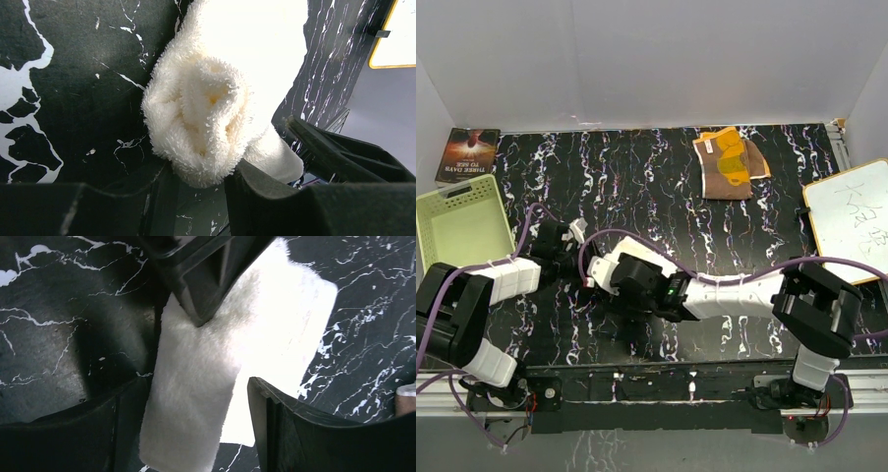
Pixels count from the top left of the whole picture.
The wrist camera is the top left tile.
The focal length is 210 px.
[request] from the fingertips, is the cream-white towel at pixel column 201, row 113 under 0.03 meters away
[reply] No
